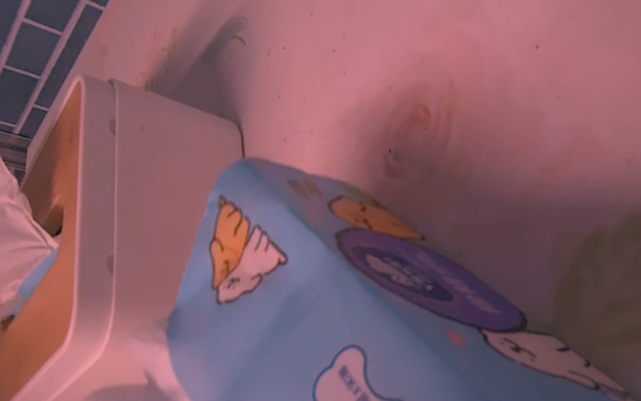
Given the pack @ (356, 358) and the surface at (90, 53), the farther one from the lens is the surface at (90, 53).
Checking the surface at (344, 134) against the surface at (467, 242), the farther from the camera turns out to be the surface at (344, 134).
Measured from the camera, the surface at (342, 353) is 9.8 cm away.
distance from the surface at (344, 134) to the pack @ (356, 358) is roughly 14.7 cm
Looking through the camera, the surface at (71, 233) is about 25.4 cm away.
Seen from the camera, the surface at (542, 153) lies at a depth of 15.2 cm.
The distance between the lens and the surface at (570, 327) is 13.2 cm.
